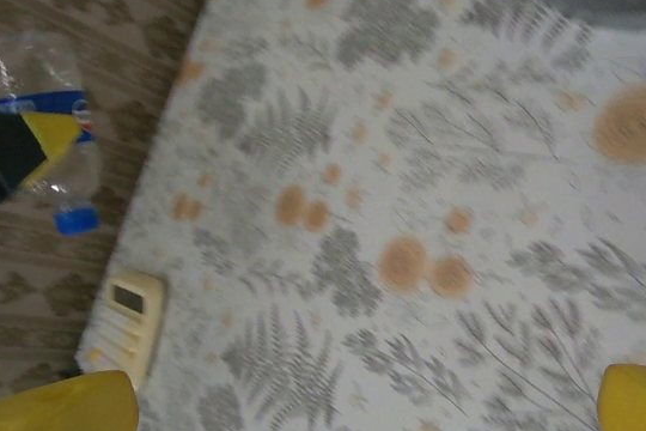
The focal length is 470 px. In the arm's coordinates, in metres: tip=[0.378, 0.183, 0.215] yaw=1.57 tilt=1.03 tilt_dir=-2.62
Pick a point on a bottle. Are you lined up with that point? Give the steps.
Bottle: at (32, 72)
Going straight down, the gripper lands at: (618, 397)
Error right in the image ≈ -0.302 m
Error up in the image ≈ 0.235 m
Image right, in the arm's axes = (cos(yaw), sin(yaw)) = (cos(1.57), sin(1.57)) = (0.001, 1.000)
Image up, in the arm's axes = (-sin(yaw), cos(yaw)) = (-1.000, 0.001)
Move = error right × image right + error up × image up = -0.302 × (0.001, 1.000) + 0.235 × (-1.000, 0.001) = (-0.235, -0.302) m
Goal = tip + move = (0.378, 0.183) + (-0.235, -0.302) = (0.143, -0.119) m
Distance to move = √((-0.235)² + (-0.302)²) = 0.383 m
Lined up (within 0.02 m)? 0.383 ≥ 0.02, so no
